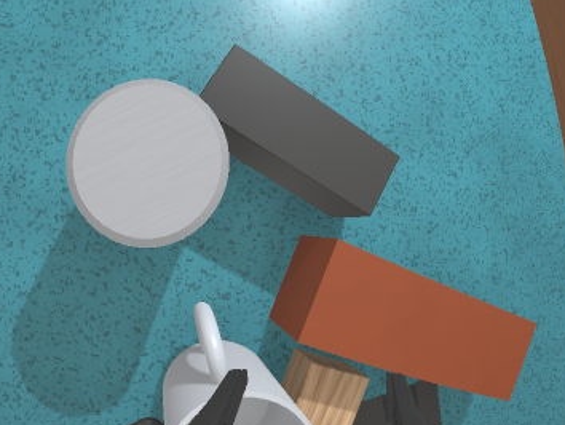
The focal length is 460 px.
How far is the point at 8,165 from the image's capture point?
0.272m

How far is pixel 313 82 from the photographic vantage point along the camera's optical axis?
1.075 feet

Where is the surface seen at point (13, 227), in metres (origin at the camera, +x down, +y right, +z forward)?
(0.011, -0.181, 0.273)

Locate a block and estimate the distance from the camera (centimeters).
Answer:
(297, 138), 25.6 centimeters

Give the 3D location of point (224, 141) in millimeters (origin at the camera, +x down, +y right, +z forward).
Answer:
(-31, -26, 203)

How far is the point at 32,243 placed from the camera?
277 mm

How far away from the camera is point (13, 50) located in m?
0.272

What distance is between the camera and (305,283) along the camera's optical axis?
0.902 ft

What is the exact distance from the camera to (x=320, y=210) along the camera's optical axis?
1.071ft

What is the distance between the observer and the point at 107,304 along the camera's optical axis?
0.948 feet

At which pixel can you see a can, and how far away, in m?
(147, 163), 0.192 m

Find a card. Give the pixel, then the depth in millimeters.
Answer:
(375, 422), 336 millimeters

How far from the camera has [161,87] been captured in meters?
0.193
